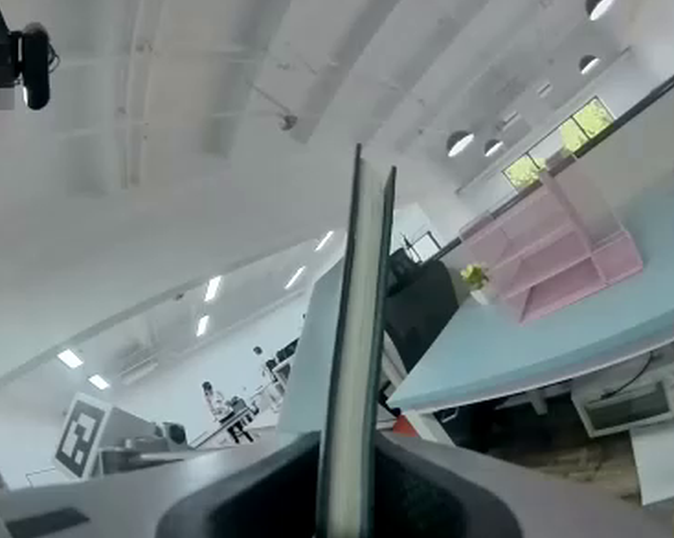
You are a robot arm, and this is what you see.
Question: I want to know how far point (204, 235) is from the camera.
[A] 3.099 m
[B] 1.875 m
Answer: A

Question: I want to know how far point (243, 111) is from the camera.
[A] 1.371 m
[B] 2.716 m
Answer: B

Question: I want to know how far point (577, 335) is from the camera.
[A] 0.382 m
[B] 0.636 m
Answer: A

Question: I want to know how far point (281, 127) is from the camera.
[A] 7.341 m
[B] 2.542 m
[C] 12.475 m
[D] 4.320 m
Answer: B

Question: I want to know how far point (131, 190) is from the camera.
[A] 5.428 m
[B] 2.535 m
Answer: B

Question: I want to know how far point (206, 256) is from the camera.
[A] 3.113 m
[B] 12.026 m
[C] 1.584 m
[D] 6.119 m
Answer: A

